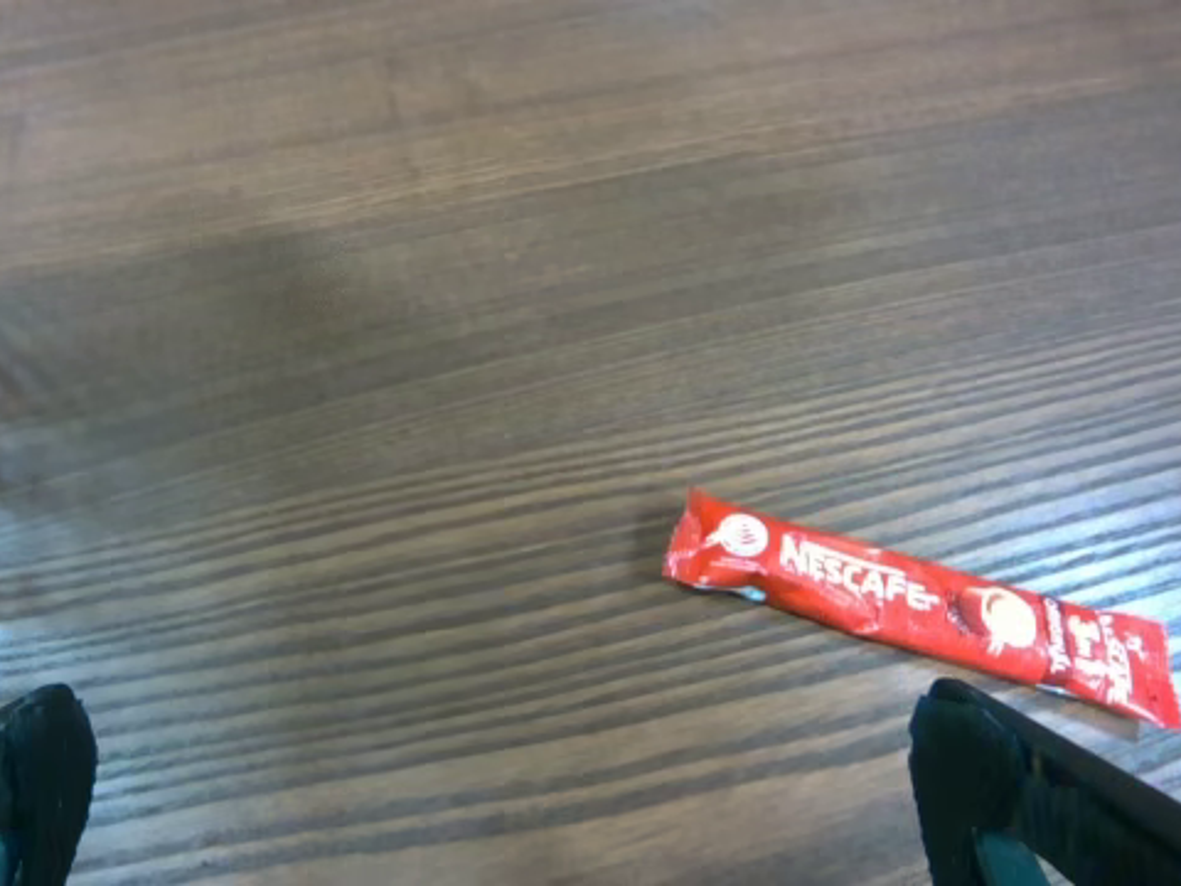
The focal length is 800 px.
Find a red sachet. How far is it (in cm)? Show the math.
Location: (1054, 643)
Opposite edges: (674, 530), (1169, 677)
Size in pixels = √((1169 − 674)² + (677 − 530)²) = 516 px
Real size ≈ 15.4 cm
Depth = focal length × real size ÷ size in pixels = 800 × 15.4 ÷ 516 = 23.9 cm
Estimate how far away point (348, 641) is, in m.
0.241
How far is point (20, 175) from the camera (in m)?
0.334
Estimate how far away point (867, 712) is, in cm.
23.4
